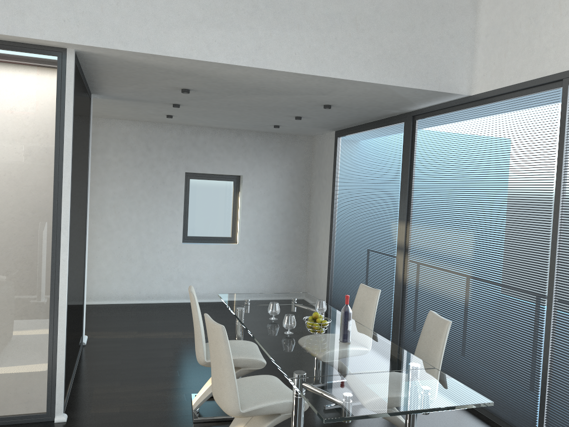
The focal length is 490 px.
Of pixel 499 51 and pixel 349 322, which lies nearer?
pixel 349 322

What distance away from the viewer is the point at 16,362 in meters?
3.52

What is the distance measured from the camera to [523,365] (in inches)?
146

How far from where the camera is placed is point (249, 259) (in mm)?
7876

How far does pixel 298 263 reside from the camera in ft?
26.7

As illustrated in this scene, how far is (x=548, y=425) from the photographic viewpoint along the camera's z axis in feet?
11.4

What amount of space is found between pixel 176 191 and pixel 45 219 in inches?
156

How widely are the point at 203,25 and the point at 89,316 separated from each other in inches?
174

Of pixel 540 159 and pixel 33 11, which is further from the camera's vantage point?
pixel 540 159

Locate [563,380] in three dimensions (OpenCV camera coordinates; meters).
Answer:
(1.90, 1.14, 3.36)

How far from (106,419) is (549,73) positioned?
4.13 meters

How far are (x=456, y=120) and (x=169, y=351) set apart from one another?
12.3 feet

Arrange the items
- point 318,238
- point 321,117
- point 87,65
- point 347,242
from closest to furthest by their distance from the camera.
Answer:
point 87,65
point 321,117
point 347,242
point 318,238

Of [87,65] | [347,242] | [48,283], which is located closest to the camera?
[48,283]

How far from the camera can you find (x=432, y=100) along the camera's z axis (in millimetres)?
4674

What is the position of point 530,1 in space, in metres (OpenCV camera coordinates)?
(1.88, -1.62, 3.77)

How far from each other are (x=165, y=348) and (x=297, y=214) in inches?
135

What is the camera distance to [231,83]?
4365mm

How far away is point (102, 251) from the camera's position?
7.19 metres

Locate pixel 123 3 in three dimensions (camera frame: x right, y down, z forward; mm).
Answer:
(-1134, -1478, 3463)

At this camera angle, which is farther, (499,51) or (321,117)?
(321,117)

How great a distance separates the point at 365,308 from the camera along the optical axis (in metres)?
4.30

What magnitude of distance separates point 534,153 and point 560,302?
3.64 feet
